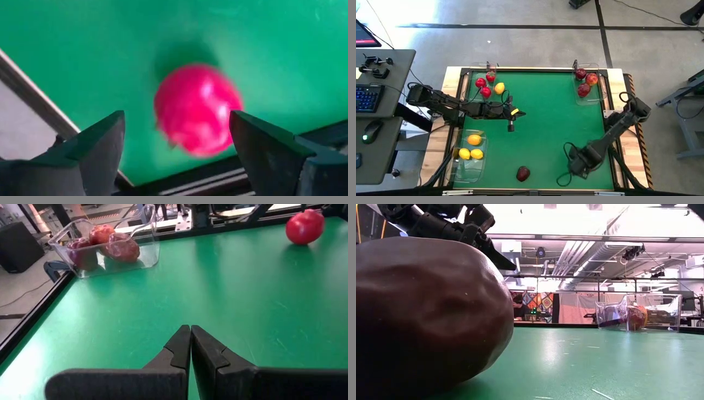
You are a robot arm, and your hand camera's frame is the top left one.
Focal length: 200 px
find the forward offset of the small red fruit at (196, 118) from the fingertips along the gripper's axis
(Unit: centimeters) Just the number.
3.0

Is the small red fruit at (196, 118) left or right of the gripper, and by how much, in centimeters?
1.3 to the right

